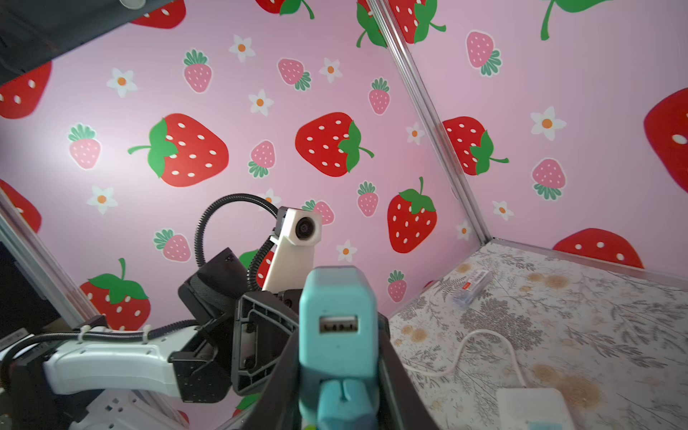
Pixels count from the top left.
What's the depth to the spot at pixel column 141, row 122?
~23.1 in

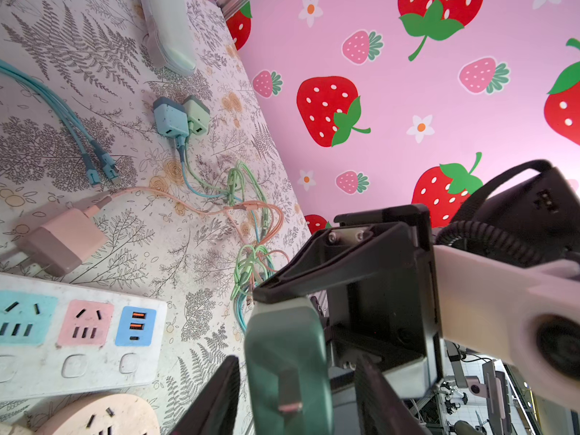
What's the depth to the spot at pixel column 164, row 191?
~13.7 in

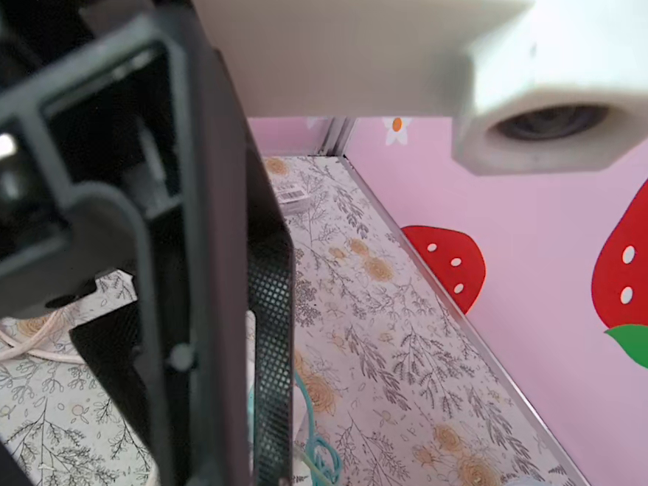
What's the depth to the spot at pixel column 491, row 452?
~20.0 in

